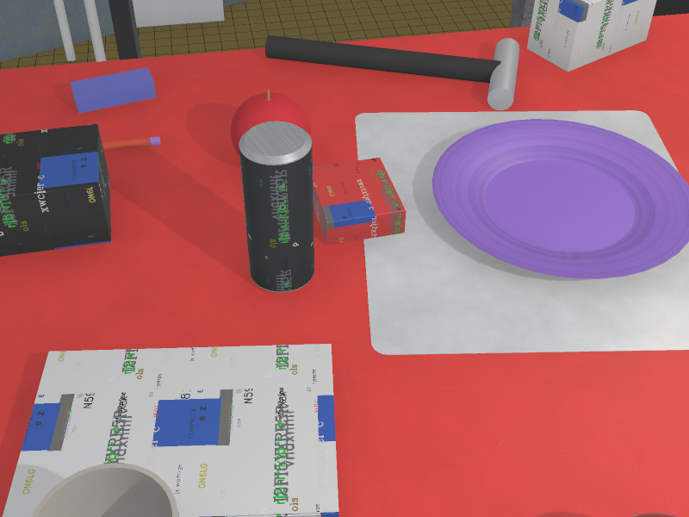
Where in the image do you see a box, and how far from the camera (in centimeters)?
[356,202], 74.4 centimeters

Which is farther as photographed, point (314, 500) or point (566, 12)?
point (566, 12)

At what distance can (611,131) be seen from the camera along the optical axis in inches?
33.14

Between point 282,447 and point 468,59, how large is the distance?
53.1 centimetres

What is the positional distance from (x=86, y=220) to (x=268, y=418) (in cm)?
25.7

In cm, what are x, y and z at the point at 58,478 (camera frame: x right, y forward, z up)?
(-18.1, 54.4, -13.9)

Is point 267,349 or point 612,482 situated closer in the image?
point 612,482

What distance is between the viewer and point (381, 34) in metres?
2.989

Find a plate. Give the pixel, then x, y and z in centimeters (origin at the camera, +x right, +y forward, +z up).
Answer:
(563, 198), at (20.0, 78.6, 5.5)

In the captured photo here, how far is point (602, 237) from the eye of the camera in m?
0.745

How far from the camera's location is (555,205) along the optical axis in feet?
2.552

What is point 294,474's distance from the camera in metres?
0.548

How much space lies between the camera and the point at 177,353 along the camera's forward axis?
62.3 centimetres

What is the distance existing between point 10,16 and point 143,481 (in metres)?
2.628

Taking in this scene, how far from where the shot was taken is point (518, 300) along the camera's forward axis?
0.693 meters

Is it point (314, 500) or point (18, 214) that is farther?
point (18, 214)

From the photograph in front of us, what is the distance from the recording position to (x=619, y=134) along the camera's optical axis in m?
0.837

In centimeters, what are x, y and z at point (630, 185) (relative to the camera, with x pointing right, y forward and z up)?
(26.4, 79.7, 6.7)

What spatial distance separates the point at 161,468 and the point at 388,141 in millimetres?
428
